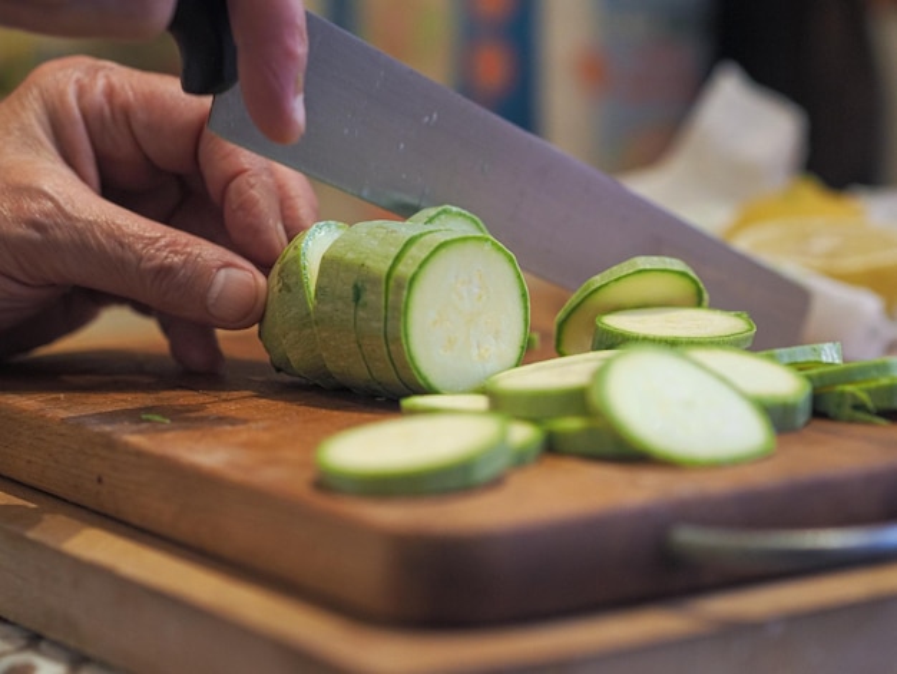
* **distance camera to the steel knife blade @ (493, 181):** 68.3 cm
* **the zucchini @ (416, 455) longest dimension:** 4.7 cm
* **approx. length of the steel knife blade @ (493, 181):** 20.7 cm
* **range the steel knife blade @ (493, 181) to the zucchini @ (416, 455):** 21.5 cm
